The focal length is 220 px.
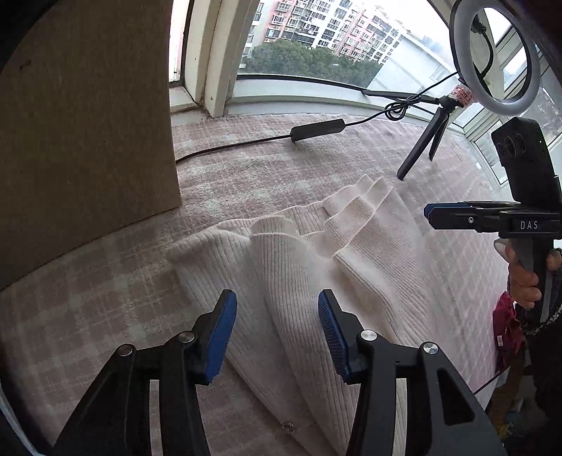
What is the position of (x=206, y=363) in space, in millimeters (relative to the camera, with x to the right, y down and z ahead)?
(-26, 46, 66)

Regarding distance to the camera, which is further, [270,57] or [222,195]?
[270,57]

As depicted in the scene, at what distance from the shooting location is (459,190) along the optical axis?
1.387ft

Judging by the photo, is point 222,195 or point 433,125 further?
point 433,125

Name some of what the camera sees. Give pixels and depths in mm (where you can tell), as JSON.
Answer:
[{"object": "black tripod", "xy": [425, 140], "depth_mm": 256}, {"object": "pink checked cloth", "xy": [105, 309], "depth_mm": 121}, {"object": "cream ribbed knit garment", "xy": [316, 253], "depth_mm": 186}, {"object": "wooden board", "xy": [84, 133]}, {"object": "ring light", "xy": [492, 56]}]

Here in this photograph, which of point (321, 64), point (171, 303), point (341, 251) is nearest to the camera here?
point (171, 303)

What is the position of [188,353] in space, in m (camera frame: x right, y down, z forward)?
(-0.033, 0.044, 0.067)

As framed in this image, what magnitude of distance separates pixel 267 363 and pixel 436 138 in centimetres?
49.9

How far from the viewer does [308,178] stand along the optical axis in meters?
0.232

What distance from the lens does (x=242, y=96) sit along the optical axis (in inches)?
9.72

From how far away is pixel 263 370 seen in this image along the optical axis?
5.36 inches

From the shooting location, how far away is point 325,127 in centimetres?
24.4

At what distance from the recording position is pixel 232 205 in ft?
0.622

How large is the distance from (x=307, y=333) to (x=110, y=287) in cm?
15.3

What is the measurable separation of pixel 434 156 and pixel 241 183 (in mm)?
530

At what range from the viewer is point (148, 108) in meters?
0.094

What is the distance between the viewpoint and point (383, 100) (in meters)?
0.414

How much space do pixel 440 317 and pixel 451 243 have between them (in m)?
0.154
